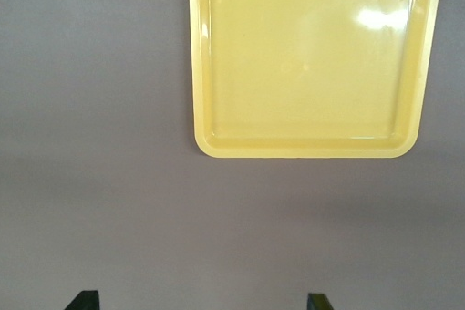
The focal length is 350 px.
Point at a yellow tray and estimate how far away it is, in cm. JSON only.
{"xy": [315, 61], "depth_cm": 52.0}
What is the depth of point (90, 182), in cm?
58.9
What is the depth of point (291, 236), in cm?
60.5
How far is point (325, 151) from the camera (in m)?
0.538
